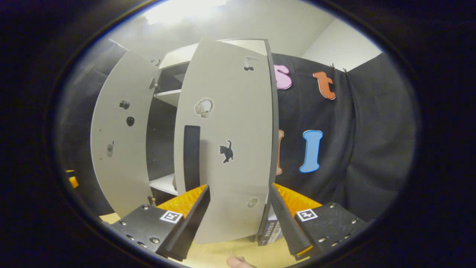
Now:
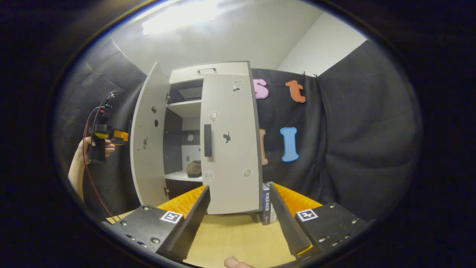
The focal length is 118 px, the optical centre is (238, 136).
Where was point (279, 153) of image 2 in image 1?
[297, 162]
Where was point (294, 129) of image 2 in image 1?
[320, 133]
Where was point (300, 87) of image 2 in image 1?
[330, 81]
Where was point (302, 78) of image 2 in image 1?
[331, 71]
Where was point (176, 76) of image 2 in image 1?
[171, 58]
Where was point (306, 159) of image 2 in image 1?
[327, 171]
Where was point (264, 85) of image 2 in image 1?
[287, 73]
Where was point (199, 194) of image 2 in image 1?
on the gripper
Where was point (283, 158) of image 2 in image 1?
[301, 168]
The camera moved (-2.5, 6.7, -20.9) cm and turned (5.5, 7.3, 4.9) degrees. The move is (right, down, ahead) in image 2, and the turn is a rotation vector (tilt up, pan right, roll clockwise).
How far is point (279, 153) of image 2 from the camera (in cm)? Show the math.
Match in image 1: (297, 162)
Lens distortion: too large to triangulate
Depth by eye ≈ 89.3 cm
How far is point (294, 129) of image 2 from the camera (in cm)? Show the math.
Match in image 1: (320, 133)
Lens distortion: too large to triangulate
Depth by eye ≈ 91.4 cm
